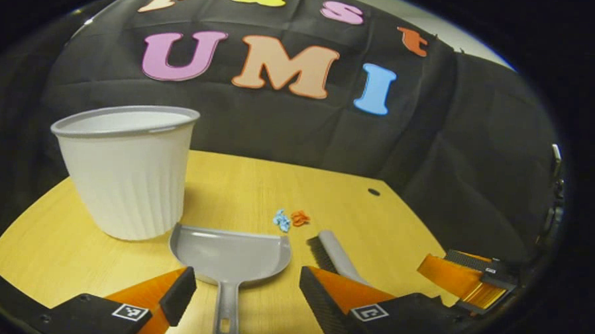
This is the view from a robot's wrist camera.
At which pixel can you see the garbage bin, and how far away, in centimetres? 126,171, 17.4 cm
